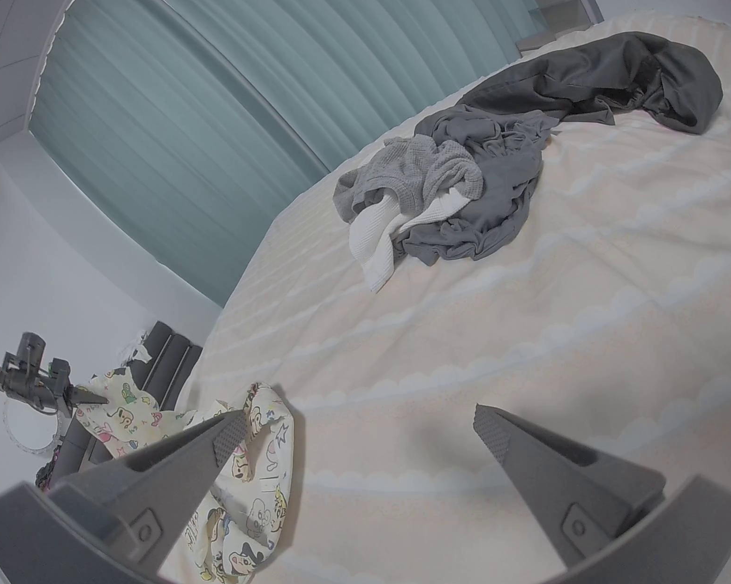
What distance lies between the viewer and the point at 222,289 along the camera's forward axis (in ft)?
6.57

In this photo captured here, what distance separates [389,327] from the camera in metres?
0.25

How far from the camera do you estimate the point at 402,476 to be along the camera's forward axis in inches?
5.90

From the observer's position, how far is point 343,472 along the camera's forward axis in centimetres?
17.7

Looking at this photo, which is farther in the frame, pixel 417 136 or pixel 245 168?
pixel 245 168

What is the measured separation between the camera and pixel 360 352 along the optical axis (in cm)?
25.4

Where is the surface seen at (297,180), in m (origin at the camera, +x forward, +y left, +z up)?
(1.375, 0.409, 0.684)

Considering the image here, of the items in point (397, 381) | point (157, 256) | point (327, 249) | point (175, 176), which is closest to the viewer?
point (397, 381)

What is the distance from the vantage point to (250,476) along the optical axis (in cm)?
22.1

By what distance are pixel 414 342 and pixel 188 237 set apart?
205.1 cm

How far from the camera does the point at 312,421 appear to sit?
0.761 feet

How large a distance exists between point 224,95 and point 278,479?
5.419 feet

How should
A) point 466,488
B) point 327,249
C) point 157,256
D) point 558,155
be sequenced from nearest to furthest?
point 466,488
point 558,155
point 327,249
point 157,256

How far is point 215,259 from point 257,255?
1.15 m

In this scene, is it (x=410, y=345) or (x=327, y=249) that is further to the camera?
(x=327, y=249)

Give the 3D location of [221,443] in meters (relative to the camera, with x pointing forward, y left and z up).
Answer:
(0.069, 0.051, -0.054)

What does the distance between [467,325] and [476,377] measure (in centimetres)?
4.7

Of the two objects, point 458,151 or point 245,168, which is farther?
point 245,168

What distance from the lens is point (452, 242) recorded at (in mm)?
250

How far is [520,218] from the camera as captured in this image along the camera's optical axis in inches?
8.52

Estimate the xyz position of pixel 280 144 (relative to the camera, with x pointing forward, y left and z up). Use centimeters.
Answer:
(121.6, 48.3, 85.0)

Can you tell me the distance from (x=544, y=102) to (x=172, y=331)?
2433 mm

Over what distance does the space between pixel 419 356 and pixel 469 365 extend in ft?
0.15
